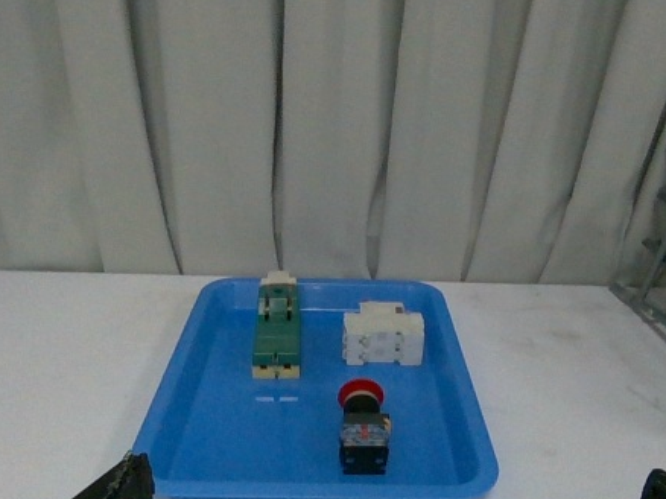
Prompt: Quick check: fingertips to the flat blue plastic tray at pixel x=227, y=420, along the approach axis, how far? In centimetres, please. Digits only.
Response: 33.0

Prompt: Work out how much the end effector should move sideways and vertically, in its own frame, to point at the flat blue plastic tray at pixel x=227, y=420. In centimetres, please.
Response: left: 9.5; down: 24.8

